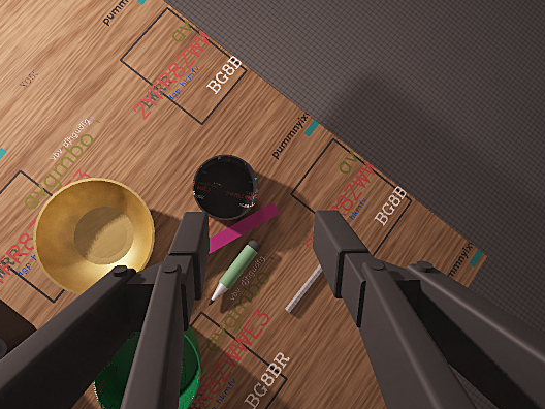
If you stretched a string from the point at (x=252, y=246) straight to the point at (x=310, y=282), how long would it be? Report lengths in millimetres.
92mm.
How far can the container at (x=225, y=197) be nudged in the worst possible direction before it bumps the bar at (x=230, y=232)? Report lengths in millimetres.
5mm.
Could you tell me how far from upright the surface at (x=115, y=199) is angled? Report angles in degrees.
47 degrees.
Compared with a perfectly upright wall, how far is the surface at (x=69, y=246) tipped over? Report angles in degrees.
54 degrees.
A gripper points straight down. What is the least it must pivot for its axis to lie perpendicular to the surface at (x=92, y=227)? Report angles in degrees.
0 degrees.
